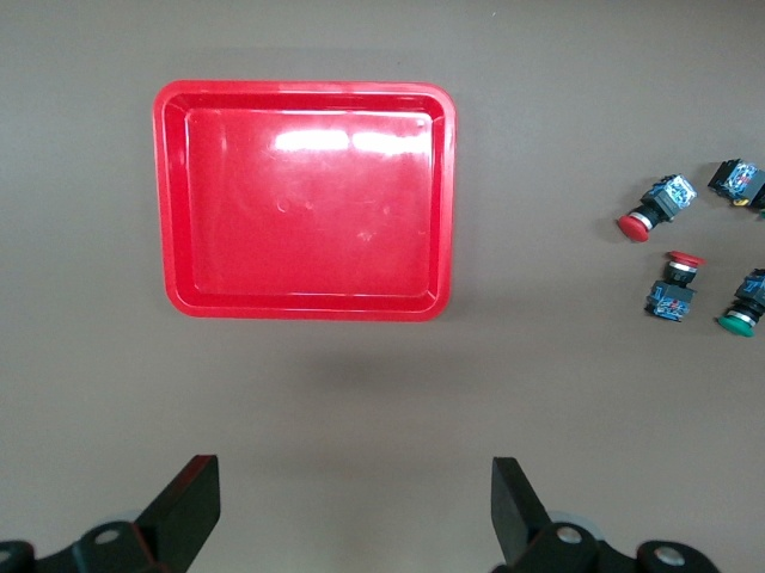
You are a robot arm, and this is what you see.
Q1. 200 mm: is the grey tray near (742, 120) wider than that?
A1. Not found

Q2. Looking at the red tray near (175, 192), how wide is it, in millimetres? Roughly is fine. Digits only.
A2. 332

